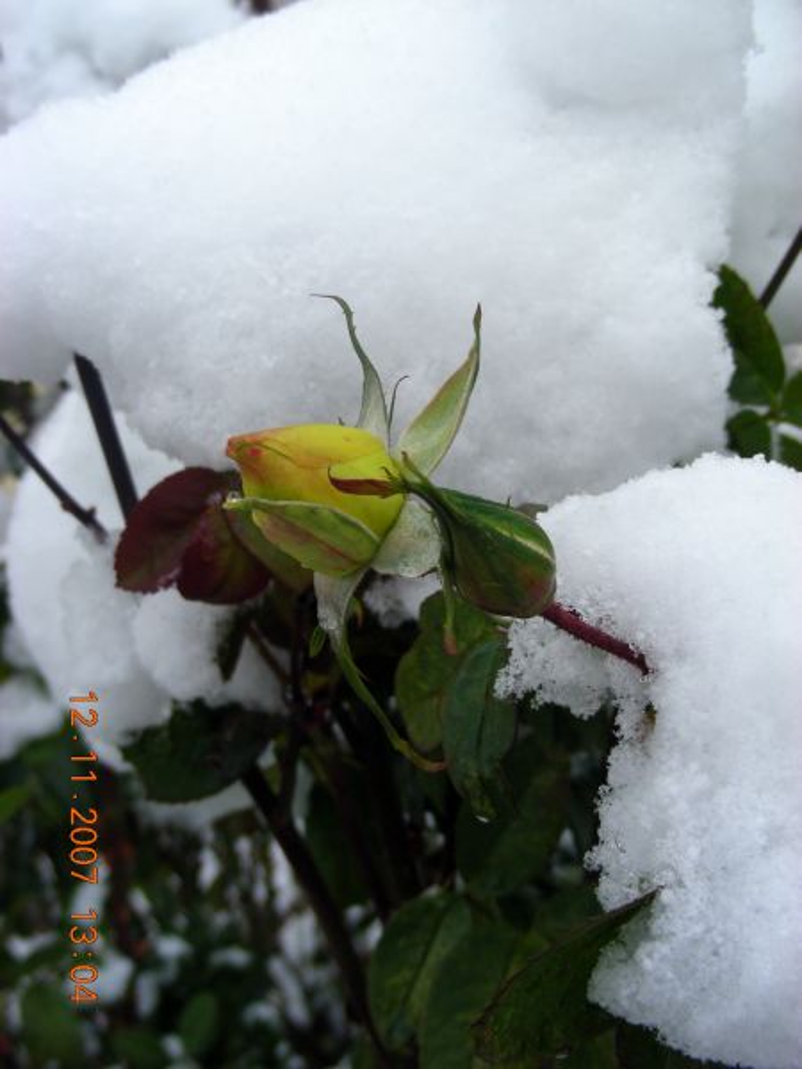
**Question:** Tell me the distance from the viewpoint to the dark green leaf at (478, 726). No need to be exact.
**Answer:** around 32 cm

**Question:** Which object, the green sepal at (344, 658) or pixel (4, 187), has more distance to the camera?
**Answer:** pixel (4, 187)

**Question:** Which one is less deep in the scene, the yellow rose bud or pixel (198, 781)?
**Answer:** the yellow rose bud

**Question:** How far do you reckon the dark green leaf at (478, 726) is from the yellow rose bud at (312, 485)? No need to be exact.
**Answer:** around 7 cm

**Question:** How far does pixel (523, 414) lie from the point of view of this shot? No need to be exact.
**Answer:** around 35 cm

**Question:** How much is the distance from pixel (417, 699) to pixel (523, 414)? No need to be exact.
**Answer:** around 7 cm

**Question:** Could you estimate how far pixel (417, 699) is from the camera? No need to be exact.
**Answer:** around 35 cm

